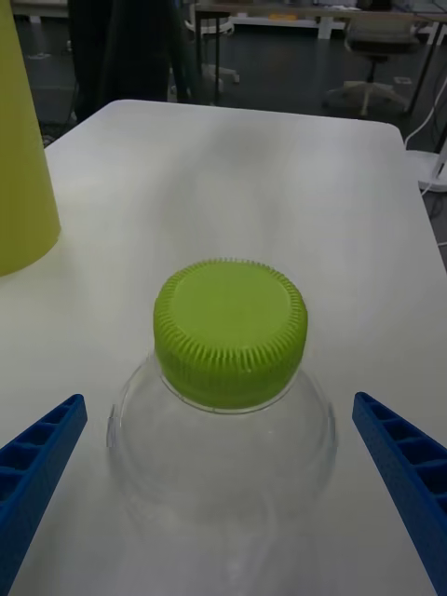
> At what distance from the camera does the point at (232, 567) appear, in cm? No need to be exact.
About 21 centimetres
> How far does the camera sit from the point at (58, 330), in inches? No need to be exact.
About 13 inches
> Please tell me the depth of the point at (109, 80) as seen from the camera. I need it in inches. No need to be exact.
About 48 inches
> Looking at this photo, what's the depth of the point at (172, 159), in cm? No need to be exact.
About 60 centimetres
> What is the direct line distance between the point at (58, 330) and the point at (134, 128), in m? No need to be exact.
About 0.50 metres
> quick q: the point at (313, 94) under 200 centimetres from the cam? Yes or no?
No
